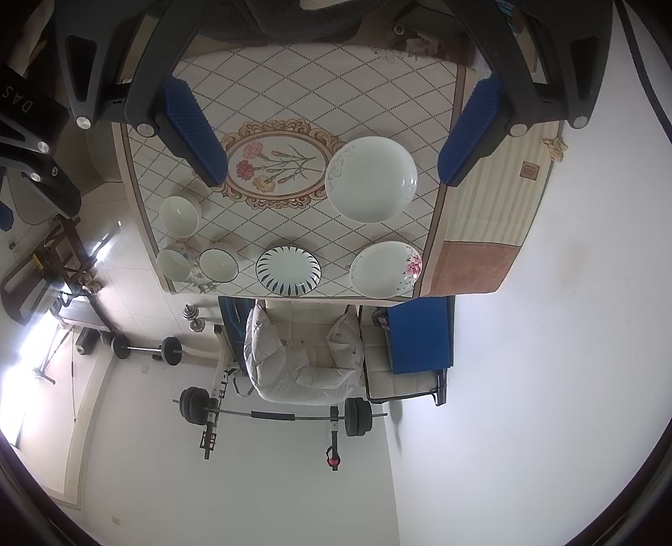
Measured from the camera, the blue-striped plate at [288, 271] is 0.73 m away.
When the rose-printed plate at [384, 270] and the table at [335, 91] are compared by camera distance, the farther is the rose-printed plate.
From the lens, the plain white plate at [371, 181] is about 0.57 m away.
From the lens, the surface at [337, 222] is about 0.64 m away.
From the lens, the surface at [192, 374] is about 2.18 m away.
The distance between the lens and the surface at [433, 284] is 0.79 m.
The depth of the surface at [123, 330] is 2.09 m.
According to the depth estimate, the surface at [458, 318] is 1.10 m from the camera.
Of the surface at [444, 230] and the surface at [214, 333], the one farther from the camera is the surface at [214, 333].
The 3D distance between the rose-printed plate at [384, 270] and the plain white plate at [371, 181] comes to 0.28 m.
